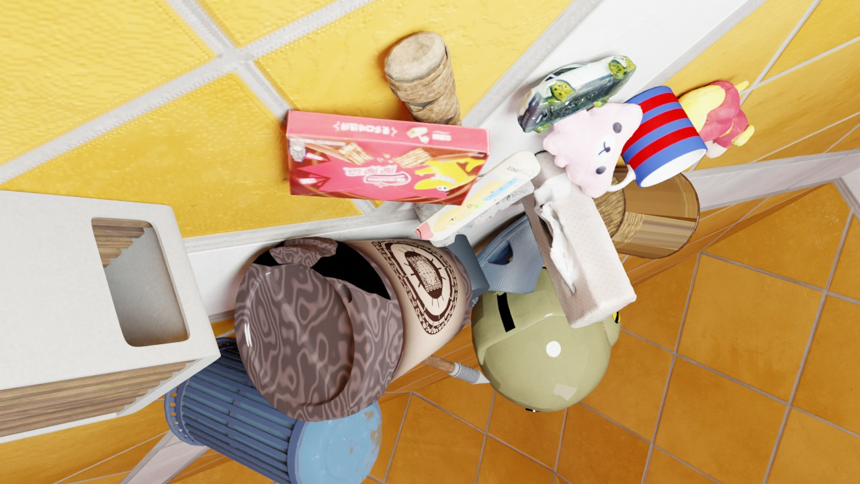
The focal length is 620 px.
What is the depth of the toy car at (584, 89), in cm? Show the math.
Edge pixels: (517, 119), (636, 65)
Physical size across the view ≈ 10.6 cm
Size in the image = sqrt((636 - 517)^2 + (119 - 65)^2) = 131 px
Depth = focal length * physical size / size in the image = 620 * 10.6 / 131 = 50.2 cm
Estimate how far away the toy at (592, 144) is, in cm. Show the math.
Edge pixels: (543, 139), (629, 138)
Physical size across the view ≈ 8.3 cm
Size in the image = sqrt((629 - 543)^2 + (139 - 138)^2) = 86 px
Depth = focal length * physical size / size in the image = 620 * 8.3 / 86 = 59.8 cm
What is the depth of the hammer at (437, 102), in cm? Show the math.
Edge pixels: (389, 50), (489, 219)
Physical size across the view ≈ 16.3 cm
Size in the image = sqrt((489 - 389)^2 + (219 - 50)^2) = 196 px
Depth = focal length * physical size / size in the image = 620 * 16.3 / 196 = 51.6 cm
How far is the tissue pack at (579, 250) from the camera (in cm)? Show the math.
Edge pixels: (536, 154), (605, 317)
Physical size across the view ≈ 18.9 cm
Size in the image = sqrt((605 - 536)^2 + (317 - 154)^2) = 177 px
Depth = focal length * physical size / size in the image = 620 * 18.9 / 177 = 66.2 cm
